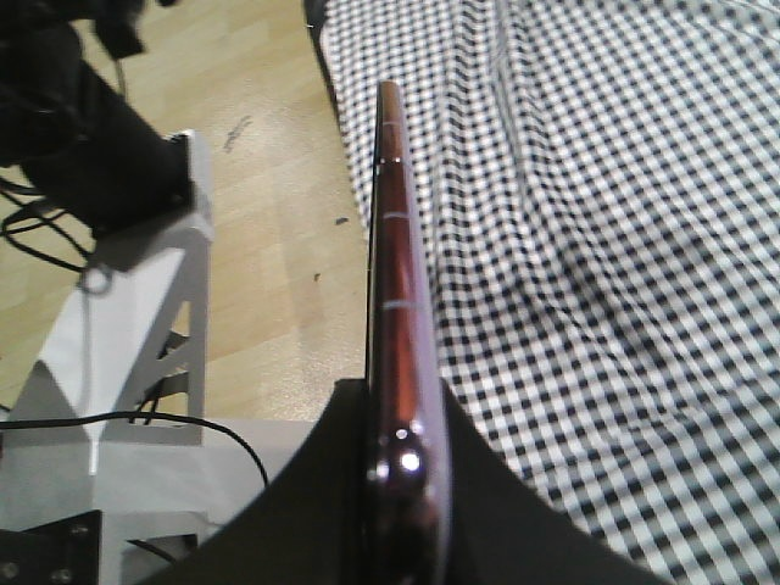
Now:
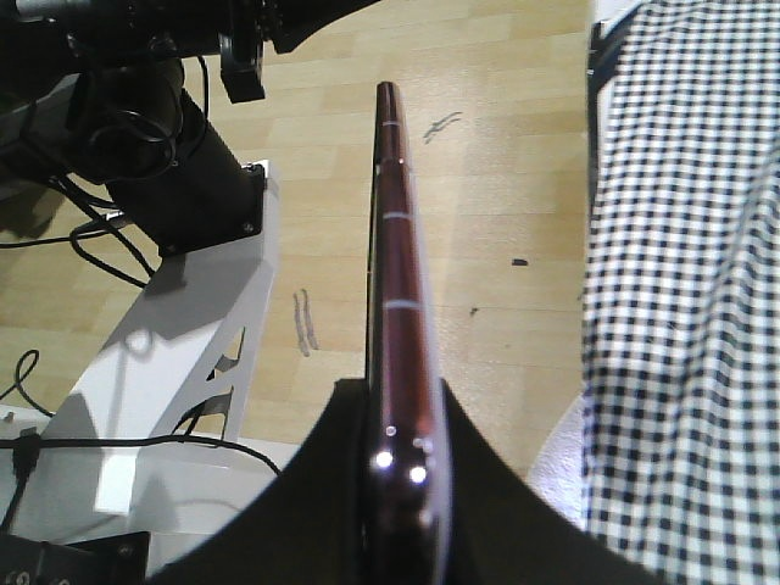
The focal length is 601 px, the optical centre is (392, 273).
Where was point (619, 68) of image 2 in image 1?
[329, 16]
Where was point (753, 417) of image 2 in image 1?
[486, 227]
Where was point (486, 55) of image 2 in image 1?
[256, 60]
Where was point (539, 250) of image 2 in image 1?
[350, 206]
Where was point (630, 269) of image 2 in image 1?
hidden
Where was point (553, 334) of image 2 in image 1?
hidden
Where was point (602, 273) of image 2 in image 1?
[360, 174]
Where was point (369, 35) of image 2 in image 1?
[145, 78]
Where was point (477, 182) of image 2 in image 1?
[284, 169]
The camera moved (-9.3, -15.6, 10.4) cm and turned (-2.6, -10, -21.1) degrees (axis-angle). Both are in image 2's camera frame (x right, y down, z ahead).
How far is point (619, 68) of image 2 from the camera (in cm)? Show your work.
In image 1: (329, 16)
Lens distortion: small
Corrected for the turn = (329, 16) rotated by (2.6, 10, 21.1) degrees = (537, -6)
Shift in x = 537 - 619 = -82 px
Pixels from centre = 537 - 392 = 145 px
Depth = (focal length * move right - pixels from centre * move ahead) / shift = (601 * (-9.3) - 145 * 10.4) / (-82) = (-5589.3 - 1508) / (-82) = -7097.3 / (-82) = 86.6 cm
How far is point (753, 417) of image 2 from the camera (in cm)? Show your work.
In image 1: (486, 227)
Lens distortion: small
Corrected for the turn = (486, 227) rotated by (2.6, 10, 21.1) degrees = (612, 256)
Shift in y = 256 - 417 = -161 px
Pixels from centre = 256 - 273 = -17 px
Depth = (focal length * move down - pixels from centre * move ahead) / shift = (601 * (-15.6) - (-17) * 10.4) / (-161) = (-9375.6 - (-176.8)) / (-161) = -9198.8 / (-161) = 57.1 cm
